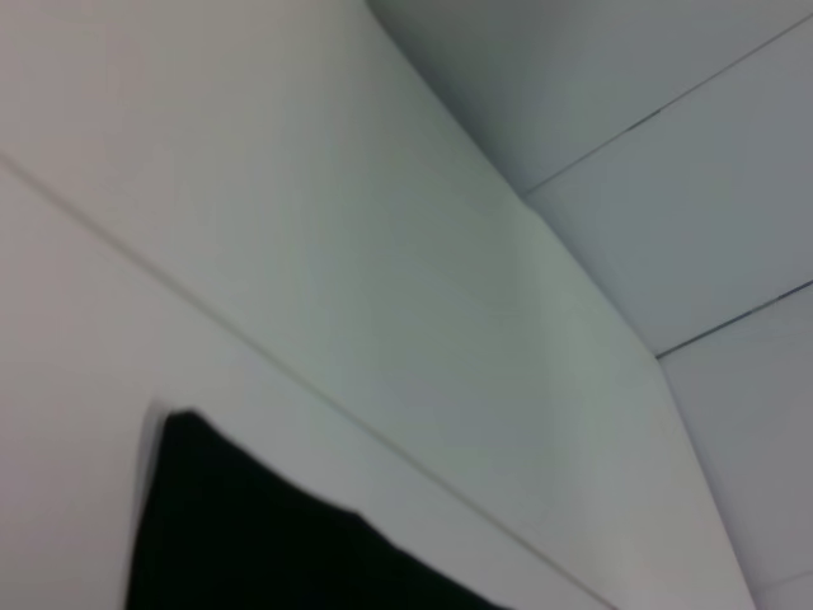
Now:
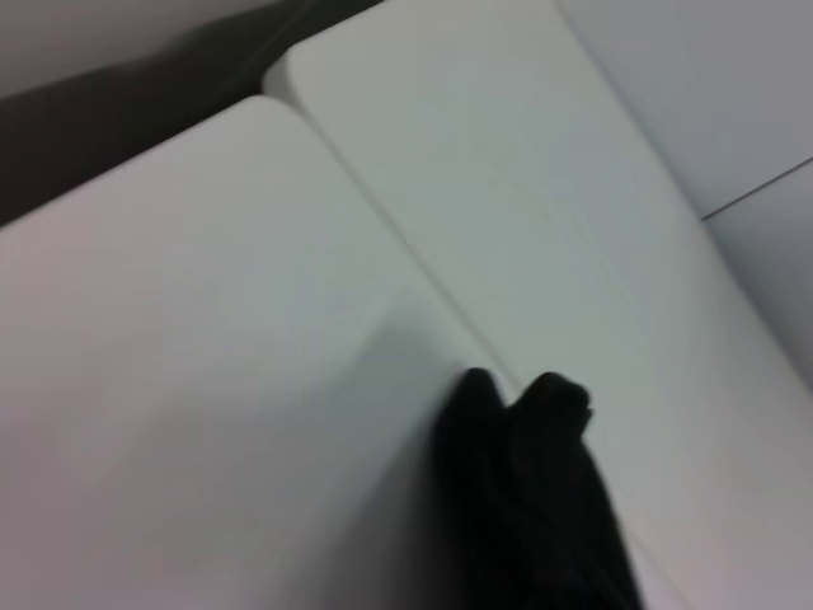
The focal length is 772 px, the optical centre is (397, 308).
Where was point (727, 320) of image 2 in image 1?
[369, 90]
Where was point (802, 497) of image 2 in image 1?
[450, 256]
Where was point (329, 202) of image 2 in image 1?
out of view
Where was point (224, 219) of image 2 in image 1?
out of view
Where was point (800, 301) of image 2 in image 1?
[450, 61]
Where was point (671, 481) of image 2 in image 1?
[279, 270]
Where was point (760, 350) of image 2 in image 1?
[411, 117]
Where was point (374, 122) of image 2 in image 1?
out of view
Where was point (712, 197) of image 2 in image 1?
out of view
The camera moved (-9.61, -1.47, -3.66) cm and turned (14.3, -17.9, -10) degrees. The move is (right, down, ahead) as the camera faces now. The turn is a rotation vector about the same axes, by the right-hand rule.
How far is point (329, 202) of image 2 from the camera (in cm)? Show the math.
Same point in image 1: out of view, so can't triangulate
Depth ≈ 31.4 cm
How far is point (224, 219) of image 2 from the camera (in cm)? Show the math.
Same point in image 1: out of view, so can't triangulate
Depth ≈ 26.0 cm
